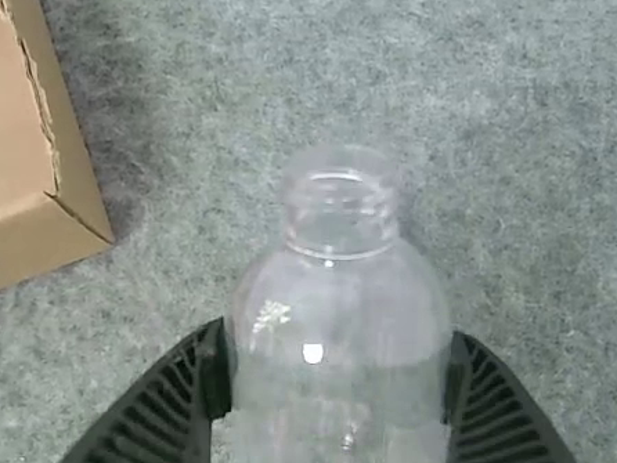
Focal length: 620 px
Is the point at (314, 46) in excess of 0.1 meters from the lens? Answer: Yes
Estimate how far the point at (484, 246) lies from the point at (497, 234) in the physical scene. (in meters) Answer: 0.007
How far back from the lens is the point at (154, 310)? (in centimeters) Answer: 23.3
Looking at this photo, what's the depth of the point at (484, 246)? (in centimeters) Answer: 23.2
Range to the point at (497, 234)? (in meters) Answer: 0.233
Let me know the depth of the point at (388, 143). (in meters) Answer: 0.249
